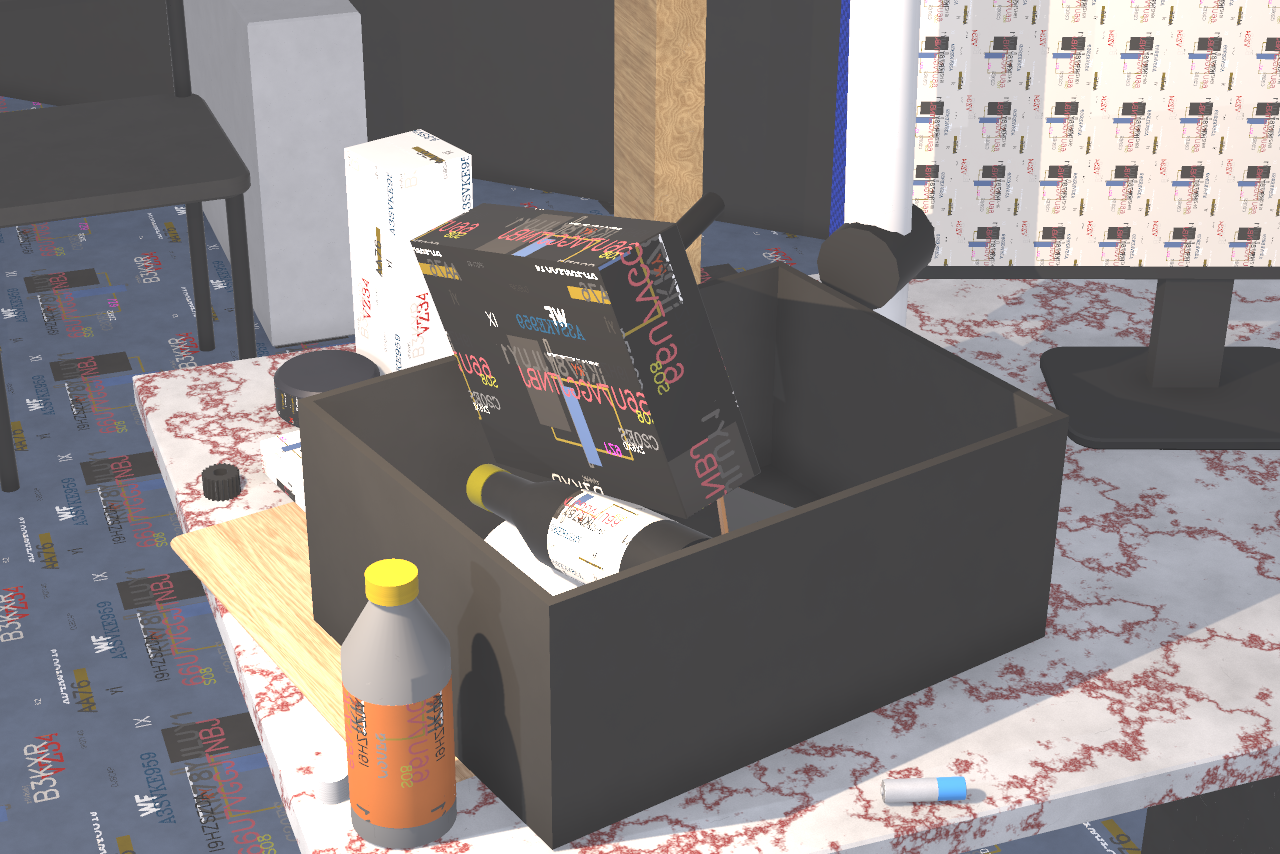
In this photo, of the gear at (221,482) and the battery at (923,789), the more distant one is the gear.
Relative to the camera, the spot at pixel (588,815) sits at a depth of 4 feet.
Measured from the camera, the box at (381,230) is 6 feet away.
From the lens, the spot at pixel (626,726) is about 4 feet away.
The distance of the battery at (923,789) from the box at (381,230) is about 2 feet.
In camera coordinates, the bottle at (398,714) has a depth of 4 feet.
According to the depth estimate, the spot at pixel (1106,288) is 7 feet from the camera.
